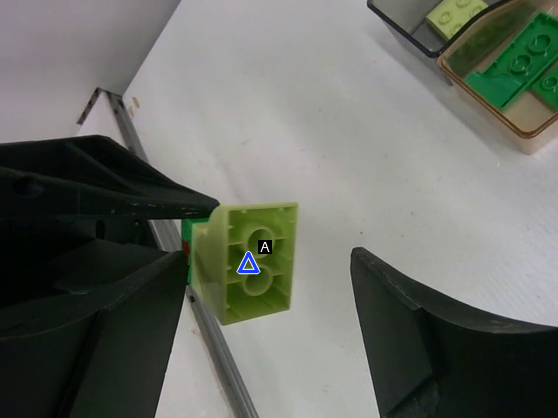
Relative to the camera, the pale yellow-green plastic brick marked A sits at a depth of 14 cm.
